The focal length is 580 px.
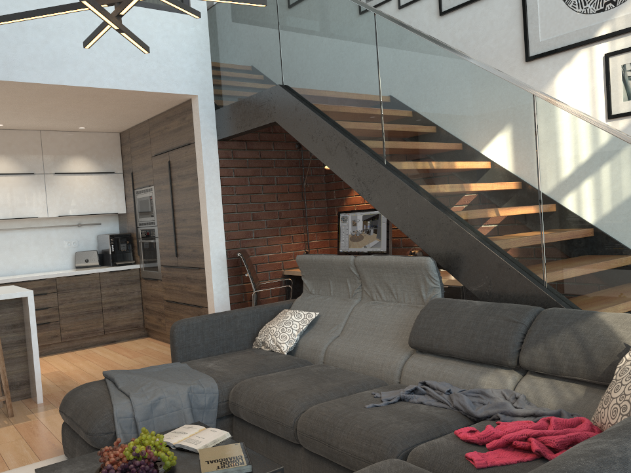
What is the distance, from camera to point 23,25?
4329 mm

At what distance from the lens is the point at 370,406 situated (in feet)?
8.14

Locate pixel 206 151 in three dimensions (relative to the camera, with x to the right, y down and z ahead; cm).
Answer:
(-97, -77, 521)

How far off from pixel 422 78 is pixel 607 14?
1.30m

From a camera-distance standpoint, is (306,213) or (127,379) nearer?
(127,379)

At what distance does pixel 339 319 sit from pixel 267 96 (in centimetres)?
193

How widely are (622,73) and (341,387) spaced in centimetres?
257

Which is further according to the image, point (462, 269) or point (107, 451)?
point (462, 269)

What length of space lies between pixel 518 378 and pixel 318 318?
1.56 metres

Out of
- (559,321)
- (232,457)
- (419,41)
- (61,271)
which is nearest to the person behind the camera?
(232,457)

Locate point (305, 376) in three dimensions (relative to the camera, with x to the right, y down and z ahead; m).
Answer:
(-0.06, 0.74, 3.07)

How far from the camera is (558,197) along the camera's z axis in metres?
2.73

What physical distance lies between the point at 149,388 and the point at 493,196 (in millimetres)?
2012

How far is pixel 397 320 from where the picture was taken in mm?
3288

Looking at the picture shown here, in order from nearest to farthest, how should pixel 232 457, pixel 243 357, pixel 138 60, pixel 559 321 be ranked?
pixel 232 457 → pixel 559 321 → pixel 243 357 → pixel 138 60

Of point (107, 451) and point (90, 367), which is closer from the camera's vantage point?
point (107, 451)

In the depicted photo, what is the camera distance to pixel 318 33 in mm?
4069

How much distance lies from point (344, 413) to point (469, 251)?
1.19 metres

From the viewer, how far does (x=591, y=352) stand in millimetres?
2264

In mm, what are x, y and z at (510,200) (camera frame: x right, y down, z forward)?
(988, -181, 2940)

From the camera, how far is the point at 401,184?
11.4 ft

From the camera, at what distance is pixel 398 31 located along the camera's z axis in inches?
136

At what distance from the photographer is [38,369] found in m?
4.35
